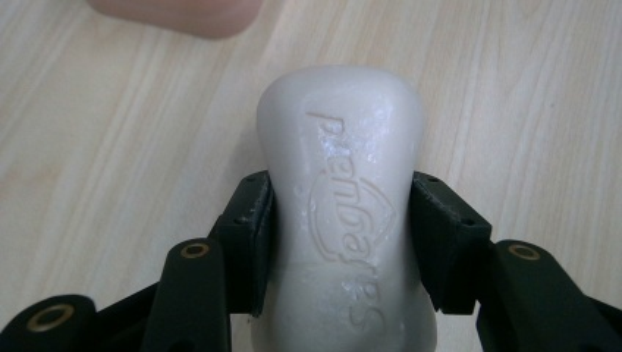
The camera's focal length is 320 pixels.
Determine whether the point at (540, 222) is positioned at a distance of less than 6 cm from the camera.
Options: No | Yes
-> No
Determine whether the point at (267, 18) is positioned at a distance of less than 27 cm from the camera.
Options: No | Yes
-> Yes
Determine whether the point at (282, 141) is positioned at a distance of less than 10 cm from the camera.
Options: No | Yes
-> Yes
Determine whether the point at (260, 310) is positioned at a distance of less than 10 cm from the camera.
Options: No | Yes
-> Yes
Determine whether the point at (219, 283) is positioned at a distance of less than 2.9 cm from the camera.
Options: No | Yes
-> No
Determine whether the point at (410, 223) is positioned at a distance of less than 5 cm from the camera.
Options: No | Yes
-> No
